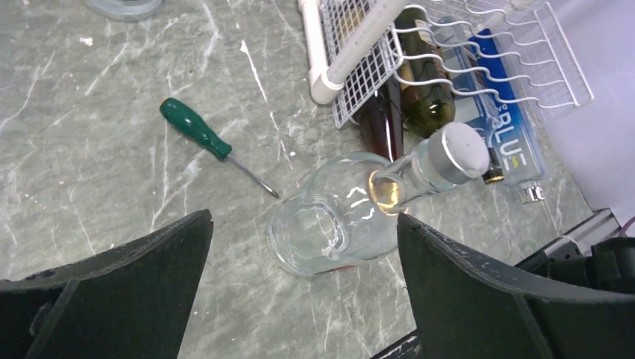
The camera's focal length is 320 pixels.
<question>To close the horizontal gap between the wine bottle at <428, 110> and the gripper by moving only the gripper, should it be shifted right or left?
1: left 2: right</question>
<answer>2</answer>
<question>Hooking the green screwdriver at <179, 115> and towing it leftward across the picture would take it which way, toward the centre or away from the centre?
1: away from the centre 2: toward the centre</question>
<answer>1</answer>
<question>Would shifting the wine bottle at <428, 110> a little to the right in the picture bring it closer to the green screwdriver at <179, 115> there?
1: yes 2: no</question>
<answer>2</answer>
